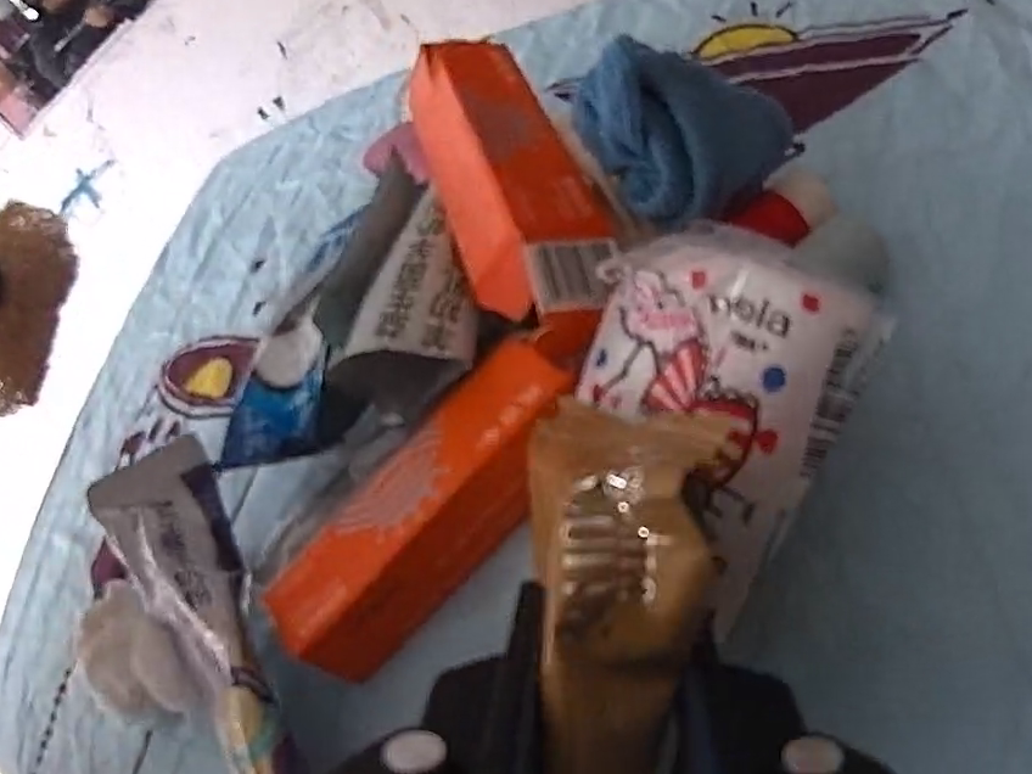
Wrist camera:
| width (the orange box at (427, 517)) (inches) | 1.3 |
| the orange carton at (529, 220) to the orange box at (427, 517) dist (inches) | 2.8 |
